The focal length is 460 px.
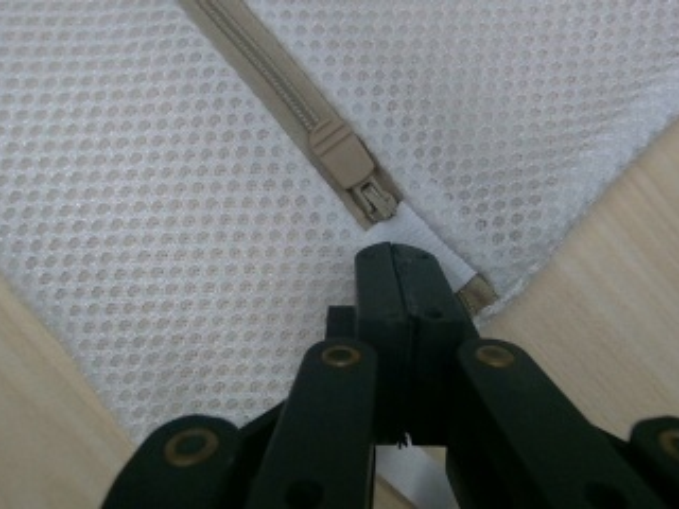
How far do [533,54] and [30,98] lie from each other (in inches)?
5.04

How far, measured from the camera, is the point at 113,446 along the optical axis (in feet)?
0.356

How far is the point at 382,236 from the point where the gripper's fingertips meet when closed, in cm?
1.4

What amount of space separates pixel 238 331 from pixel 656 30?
130 millimetres

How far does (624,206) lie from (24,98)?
15.4 cm

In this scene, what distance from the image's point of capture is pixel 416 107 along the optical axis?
0.116 meters

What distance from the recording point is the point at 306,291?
0.101m

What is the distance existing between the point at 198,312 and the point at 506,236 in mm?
74

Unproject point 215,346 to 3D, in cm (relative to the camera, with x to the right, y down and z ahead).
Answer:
(-2.7, 2.0, 10.2)

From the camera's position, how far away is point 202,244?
105mm

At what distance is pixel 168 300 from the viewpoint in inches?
4.13

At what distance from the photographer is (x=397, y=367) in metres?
0.067

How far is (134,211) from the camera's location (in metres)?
0.113

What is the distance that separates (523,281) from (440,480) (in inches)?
1.97

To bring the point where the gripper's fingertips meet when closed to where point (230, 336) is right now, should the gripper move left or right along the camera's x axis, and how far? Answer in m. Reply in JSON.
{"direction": "left", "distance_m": 0.035}

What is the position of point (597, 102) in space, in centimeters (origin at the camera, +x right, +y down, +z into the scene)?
(6.7, -3.9, 11.7)

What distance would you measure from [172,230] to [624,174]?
0.376ft

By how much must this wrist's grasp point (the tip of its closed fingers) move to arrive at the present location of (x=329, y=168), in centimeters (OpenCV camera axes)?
(-1.4, -2.7, 0.1)

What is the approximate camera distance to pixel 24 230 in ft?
0.367

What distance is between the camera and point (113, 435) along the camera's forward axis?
10.9cm

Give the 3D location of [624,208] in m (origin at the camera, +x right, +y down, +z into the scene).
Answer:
(0.073, -0.012, 0.116)

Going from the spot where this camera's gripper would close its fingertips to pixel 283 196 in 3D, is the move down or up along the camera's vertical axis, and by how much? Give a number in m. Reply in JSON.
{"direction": "up", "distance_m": 0.021}
